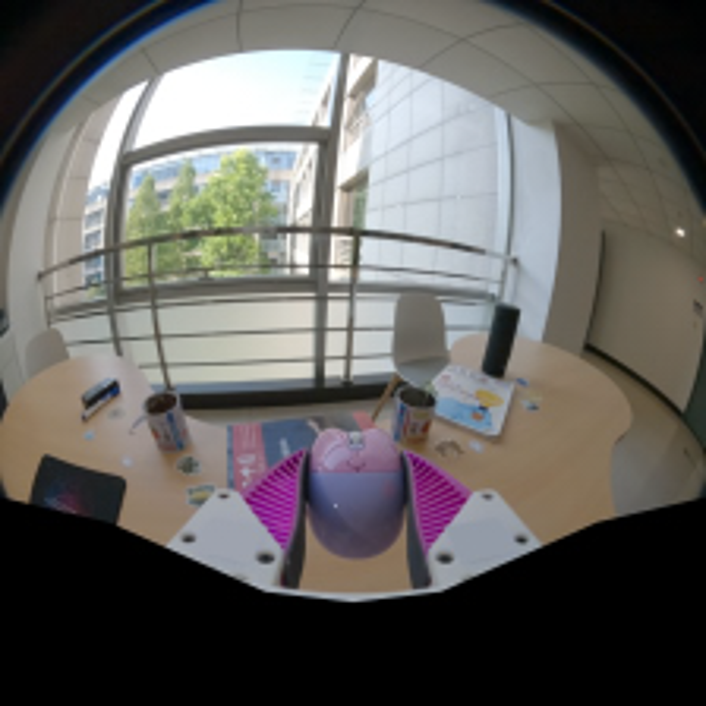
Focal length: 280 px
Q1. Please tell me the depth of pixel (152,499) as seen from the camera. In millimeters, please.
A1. ~275 millimeters

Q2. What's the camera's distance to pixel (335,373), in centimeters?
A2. ~197.6 centimeters

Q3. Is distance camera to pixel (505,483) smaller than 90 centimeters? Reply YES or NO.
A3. YES

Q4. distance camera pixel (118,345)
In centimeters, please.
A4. ~143.6 centimeters

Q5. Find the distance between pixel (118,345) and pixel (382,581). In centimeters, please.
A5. ~214.2 centimeters

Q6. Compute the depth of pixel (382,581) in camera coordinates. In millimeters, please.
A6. ~230 millimeters

